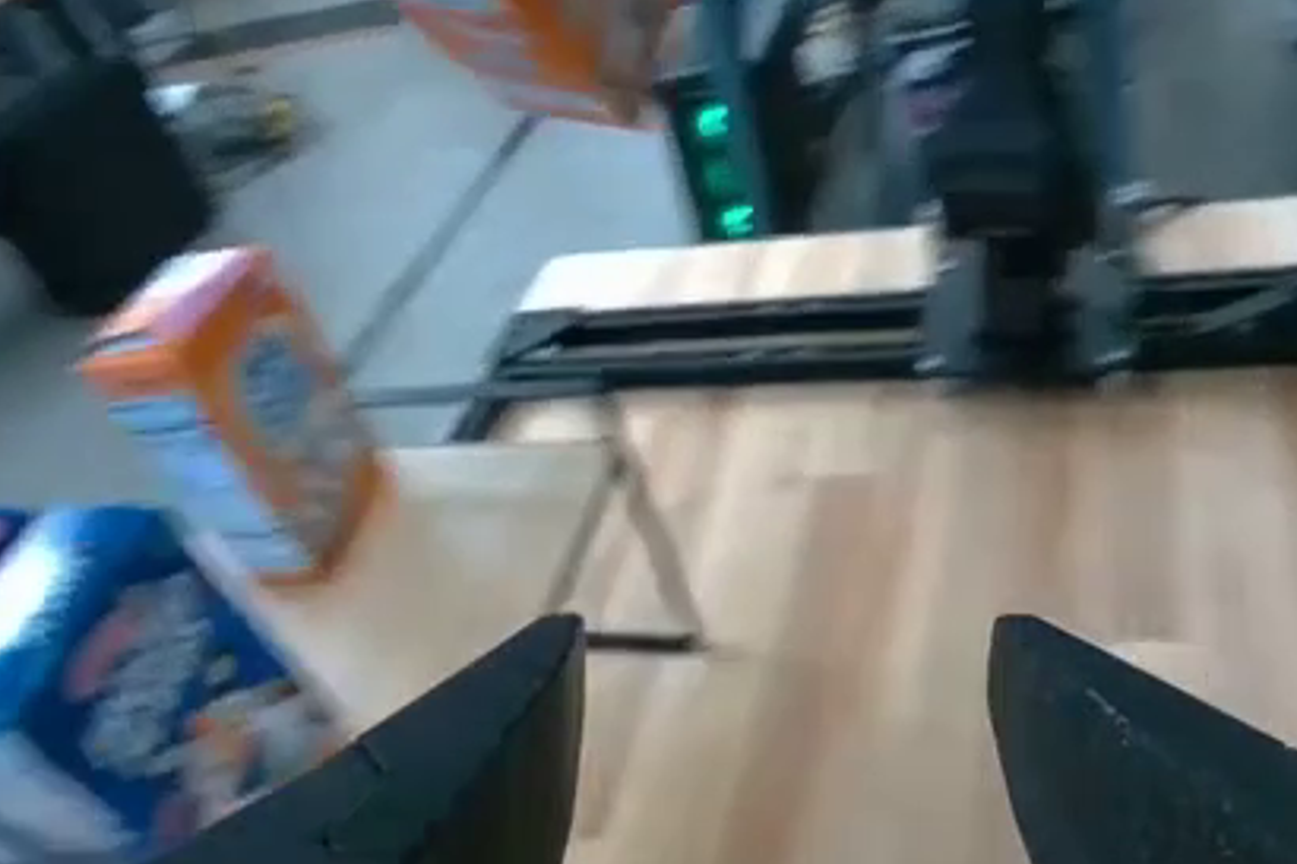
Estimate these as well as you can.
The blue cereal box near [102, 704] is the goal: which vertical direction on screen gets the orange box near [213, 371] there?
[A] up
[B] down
[B]
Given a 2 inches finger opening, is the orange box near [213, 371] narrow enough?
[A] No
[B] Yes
[A]
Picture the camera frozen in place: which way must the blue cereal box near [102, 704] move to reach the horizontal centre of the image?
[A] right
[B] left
[A]
